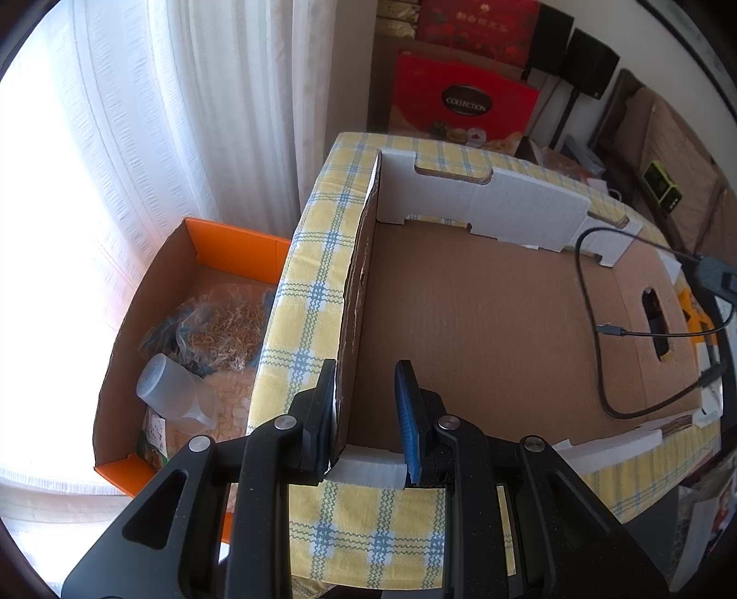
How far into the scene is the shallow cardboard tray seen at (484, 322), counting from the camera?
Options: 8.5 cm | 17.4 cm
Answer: 17.4 cm
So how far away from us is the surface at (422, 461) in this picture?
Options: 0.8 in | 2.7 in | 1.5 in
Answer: 2.7 in
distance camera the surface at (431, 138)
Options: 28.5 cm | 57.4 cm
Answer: 57.4 cm
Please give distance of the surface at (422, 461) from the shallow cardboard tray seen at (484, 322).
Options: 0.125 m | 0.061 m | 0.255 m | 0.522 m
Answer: 0.125 m
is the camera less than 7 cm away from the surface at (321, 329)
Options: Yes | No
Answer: No
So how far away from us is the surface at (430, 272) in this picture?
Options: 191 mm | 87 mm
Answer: 191 mm
